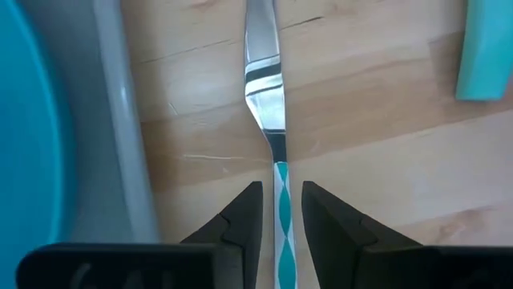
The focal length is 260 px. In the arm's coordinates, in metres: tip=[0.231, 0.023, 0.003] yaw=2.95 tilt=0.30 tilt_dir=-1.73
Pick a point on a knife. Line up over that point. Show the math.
Knife: at (264, 73)
Spot straight below the gripper: (279, 181)
Gap right in the picture ≈ -0.007 m
Gap up in the picture ≈ 0.054 m
Picture right, in the arm's axes = (cos(yaw), sin(yaw)) = (cos(2.95), sin(2.95)) = (-0.982, 0.190)
Picture up, in the arm's axes = (-sin(yaw), cos(yaw)) = (-0.190, -0.982)
Move = gap right × picture right + gap up × picture up = -0.007 × (-0.982, 0.190) + 0.054 × (-0.190, -0.982) = (-0.003, -0.054) m
Target = tip + move = (0.231, 0.023) + (-0.003, -0.054) = (0.228, -0.031) m
Length of the move = √((-0.003)² + (-0.054)²) = 0.054 m
Lined up already (within 0.02 m)? 0.054 ≥ 0.02, so no
